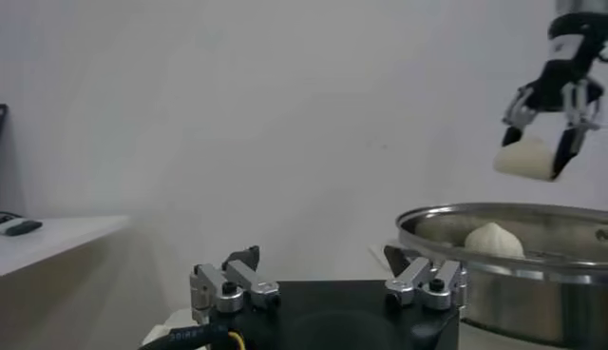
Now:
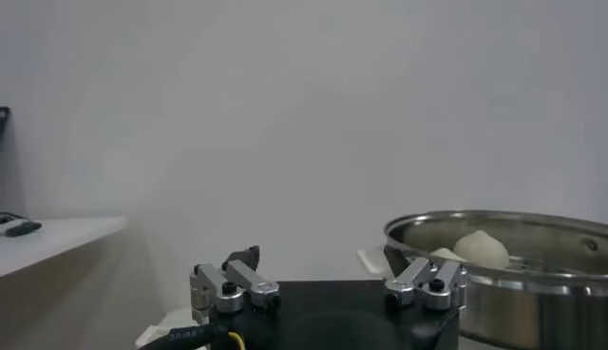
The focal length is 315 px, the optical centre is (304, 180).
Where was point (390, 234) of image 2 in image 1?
[403, 226]
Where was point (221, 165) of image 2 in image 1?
[224, 161]
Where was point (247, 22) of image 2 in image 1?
[248, 14]
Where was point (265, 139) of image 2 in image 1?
[268, 134]
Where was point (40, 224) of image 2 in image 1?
[41, 223]
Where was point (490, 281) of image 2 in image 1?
[508, 272]
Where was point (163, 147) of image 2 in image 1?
[164, 144]
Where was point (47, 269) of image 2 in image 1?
[49, 269]
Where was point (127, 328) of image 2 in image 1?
[130, 328]
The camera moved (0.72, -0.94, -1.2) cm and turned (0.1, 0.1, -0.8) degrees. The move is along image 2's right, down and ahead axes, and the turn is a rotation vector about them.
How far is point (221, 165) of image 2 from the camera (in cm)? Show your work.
Match in image 1: (224, 161)
Lens distortion: small
Without the rotation = (224, 161) rotated by (-0.1, -0.1, 0.8) degrees = (224, 160)
Disparity in y = 160 - 165 = -5 px, too small to triangulate
Estimated depth ≈ 68.0 cm
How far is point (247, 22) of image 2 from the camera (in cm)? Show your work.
Match in image 1: (248, 14)
Lens distortion: small
Without the rotation = (248, 14) rotated by (-0.1, -0.1, 0.8) degrees = (250, 14)
Disparity in y = 14 - 22 = -8 px, too small to triangulate
Estimated depth ≈ 65.1 cm
